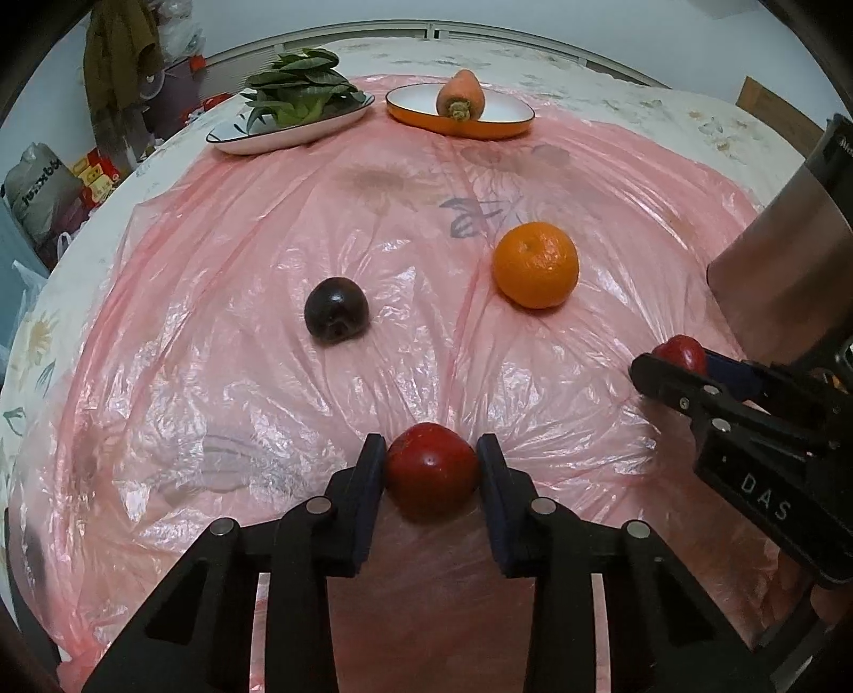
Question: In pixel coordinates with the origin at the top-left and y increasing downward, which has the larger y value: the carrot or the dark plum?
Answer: The dark plum

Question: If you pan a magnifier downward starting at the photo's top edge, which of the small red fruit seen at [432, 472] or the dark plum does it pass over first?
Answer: The dark plum

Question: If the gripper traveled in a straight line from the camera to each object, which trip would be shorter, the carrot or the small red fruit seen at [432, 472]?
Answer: The small red fruit

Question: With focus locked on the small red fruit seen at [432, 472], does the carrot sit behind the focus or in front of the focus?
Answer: Behind the focus

